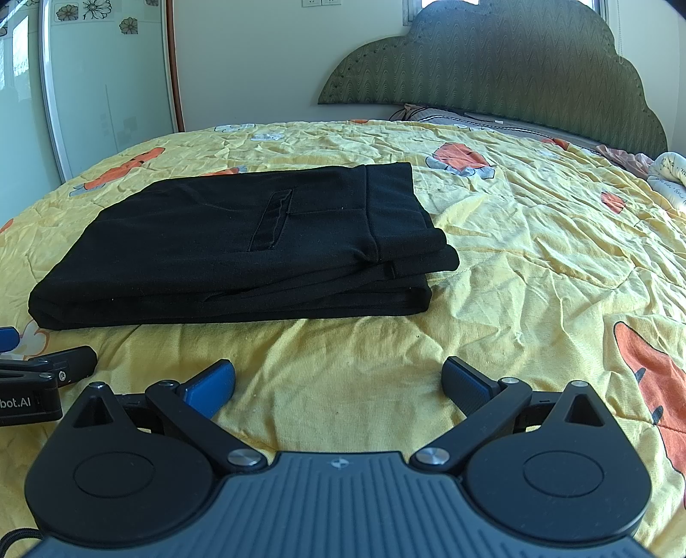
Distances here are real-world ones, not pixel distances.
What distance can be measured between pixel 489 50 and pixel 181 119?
153.5 centimetres

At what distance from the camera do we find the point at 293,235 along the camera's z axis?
0.199 m

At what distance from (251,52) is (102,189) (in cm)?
122.4

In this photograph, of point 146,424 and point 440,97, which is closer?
point 146,424

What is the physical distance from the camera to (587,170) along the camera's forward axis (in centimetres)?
46.0

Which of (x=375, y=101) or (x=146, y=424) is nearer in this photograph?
(x=146, y=424)

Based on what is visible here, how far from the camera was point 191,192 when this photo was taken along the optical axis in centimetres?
27.4

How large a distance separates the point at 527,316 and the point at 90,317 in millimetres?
272

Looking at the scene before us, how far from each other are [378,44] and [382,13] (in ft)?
0.566

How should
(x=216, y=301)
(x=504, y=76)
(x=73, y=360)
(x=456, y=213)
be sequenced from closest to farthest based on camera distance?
(x=73, y=360) < (x=216, y=301) < (x=456, y=213) < (x=504, y=76)

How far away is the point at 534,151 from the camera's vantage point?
1.739 feet

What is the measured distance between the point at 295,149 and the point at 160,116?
124.8 centimetres

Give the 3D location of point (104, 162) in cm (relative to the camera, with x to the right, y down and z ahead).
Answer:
(-53.1, -28.3, 53.7)

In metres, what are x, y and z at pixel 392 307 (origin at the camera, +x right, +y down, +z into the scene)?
(0.029, 0.011, 0.180)

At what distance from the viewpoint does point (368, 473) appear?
0.053 meters

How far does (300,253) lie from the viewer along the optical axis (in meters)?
0.177

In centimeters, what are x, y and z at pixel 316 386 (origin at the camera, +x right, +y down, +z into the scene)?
(-1.1, 4.4, 14.2)

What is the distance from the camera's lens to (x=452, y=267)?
18.7cm

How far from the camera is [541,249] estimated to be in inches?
9.15

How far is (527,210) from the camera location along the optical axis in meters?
0.288

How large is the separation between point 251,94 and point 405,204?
1452 millimetres

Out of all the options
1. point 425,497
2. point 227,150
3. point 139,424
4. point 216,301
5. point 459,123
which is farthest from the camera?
point 459,123

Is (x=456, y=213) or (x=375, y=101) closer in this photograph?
(x=456, y=213)
